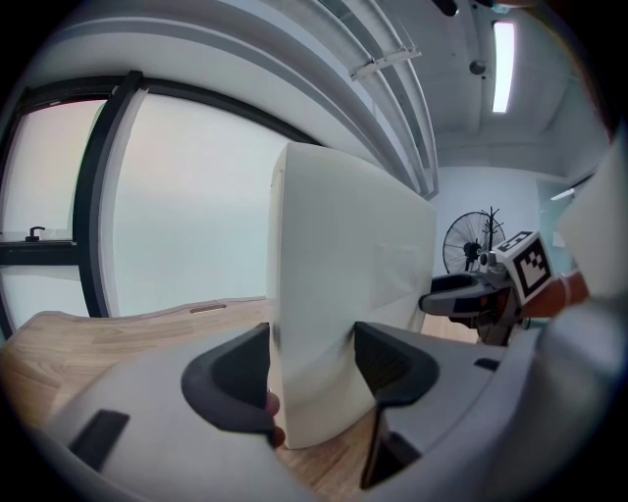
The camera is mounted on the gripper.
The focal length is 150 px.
Q1. Is point (365, 356) in excess of 20 centimeters from the lens?
(A) Yes
(B) No
A1. (B)

Q2. What's the z-distance of point (411, 239) from the camera?
(A) 27.2 centimeters
(B) 59.6 centimeters
(C) 130.7 centimeters
(D) 12.4 centimeters
A2. (D)

Q3. Which is the far one, point (384, 278) or point (437, 162)?
(A) point (384, 278)
(B) point (437, 162)
A3. (B)

Q4. What's the range from the camera to point (408, 311)?
(A) 12.9 centimeters
(B) 33.8 centimeters
(C) 20.9 centimeters
A4. (A)

Q5. What is the distance between point (384, 278) and point (408, 311), measured point to point?
(A) 6.1 centimeters
(B) 2.4 centimeters
(C) 3.8 centimeters
(D) 1.5 centimeters
A5. (A)

Q6. Looking at this photo, what's the depth of point (340, 285)?
(A) 3.4 centimeters
(B) 9.1 centimeters
(C) 14.9 centimeters
(D) 5.6 centimeters
A6. (B)

Q7. Tell me how far into the scene point (211, 326) sits, measured from the camera.
(A) 34.0 centimeters
(B) 17.0 centimeters
A7. (A)

